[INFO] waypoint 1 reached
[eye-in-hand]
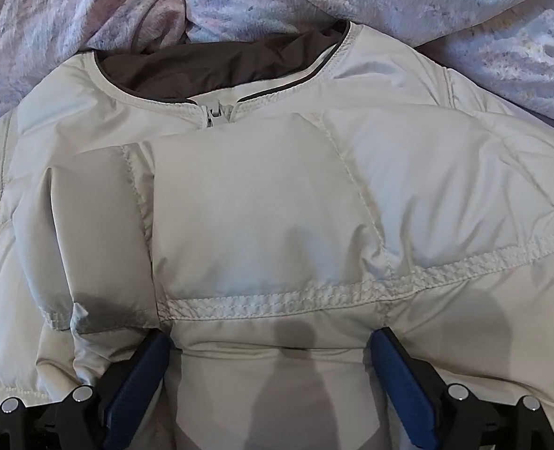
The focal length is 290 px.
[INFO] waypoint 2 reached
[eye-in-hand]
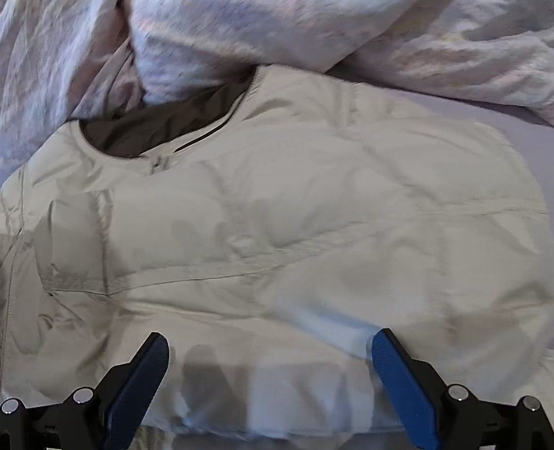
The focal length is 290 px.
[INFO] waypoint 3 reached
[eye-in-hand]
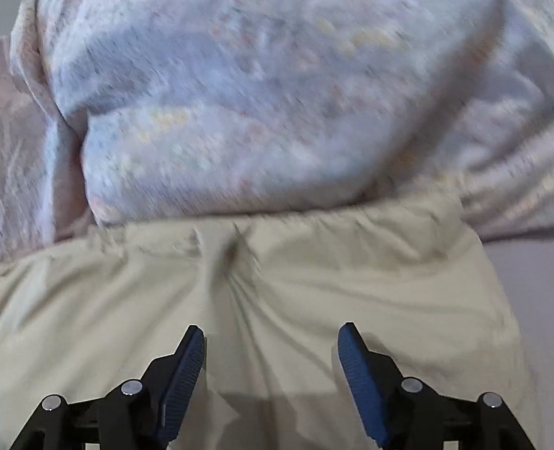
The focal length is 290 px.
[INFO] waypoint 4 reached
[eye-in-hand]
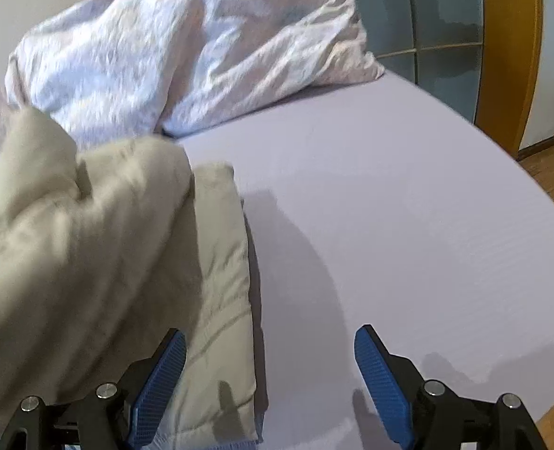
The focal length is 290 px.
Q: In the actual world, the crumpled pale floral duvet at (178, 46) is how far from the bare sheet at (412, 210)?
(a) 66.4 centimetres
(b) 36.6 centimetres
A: b
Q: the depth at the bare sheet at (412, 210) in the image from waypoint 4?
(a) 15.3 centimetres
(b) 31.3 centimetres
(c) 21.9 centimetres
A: c
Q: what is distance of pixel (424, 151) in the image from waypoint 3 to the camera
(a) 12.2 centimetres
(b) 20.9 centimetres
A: b
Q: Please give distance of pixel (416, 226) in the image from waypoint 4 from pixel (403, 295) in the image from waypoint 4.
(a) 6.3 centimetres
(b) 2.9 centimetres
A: a
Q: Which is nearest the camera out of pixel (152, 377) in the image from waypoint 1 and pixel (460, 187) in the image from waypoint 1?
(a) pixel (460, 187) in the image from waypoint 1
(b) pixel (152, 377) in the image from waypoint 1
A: b
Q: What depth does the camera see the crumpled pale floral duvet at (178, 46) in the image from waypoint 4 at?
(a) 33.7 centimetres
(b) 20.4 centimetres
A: a
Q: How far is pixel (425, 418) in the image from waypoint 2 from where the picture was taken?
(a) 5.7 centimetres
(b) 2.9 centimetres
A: a
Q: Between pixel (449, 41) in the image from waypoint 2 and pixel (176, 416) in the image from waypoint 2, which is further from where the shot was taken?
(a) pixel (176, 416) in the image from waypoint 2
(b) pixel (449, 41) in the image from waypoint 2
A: b
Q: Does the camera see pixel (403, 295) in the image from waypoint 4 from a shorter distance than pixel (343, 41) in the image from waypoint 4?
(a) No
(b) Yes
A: b
